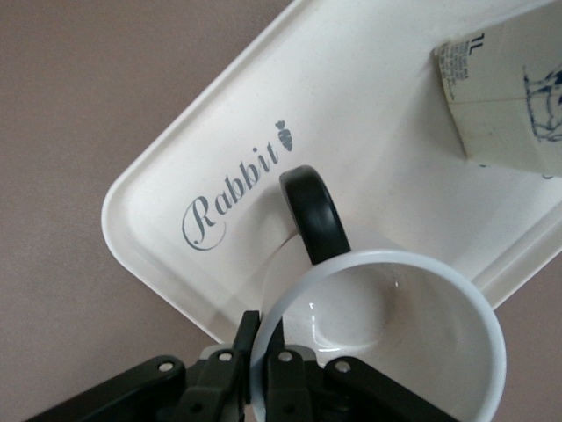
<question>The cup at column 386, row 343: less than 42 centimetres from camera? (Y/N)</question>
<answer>Y</answer>
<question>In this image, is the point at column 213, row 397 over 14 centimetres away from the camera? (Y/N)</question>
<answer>N</answer>
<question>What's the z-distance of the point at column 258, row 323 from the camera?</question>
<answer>15 centimetres</answer>
